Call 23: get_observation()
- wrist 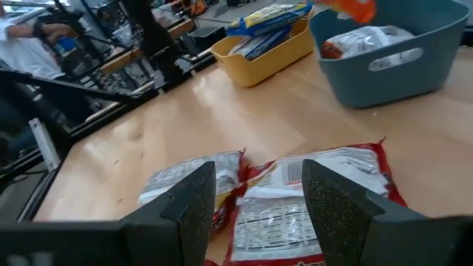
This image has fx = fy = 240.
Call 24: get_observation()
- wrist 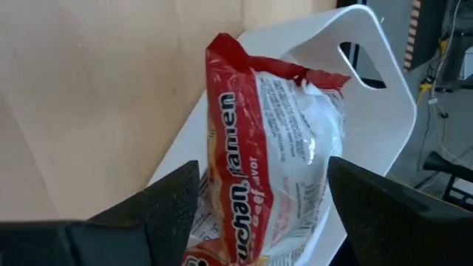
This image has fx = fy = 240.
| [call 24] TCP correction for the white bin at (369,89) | Right: 3.5 inches, up: 0.9 inches. |
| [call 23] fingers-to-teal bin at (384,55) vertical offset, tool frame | Up: 1.7 inches. |
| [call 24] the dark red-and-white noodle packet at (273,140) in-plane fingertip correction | Right: 0.2 inches, up: 0.8 inches. |
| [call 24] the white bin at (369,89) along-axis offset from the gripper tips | 3.2 inches. |
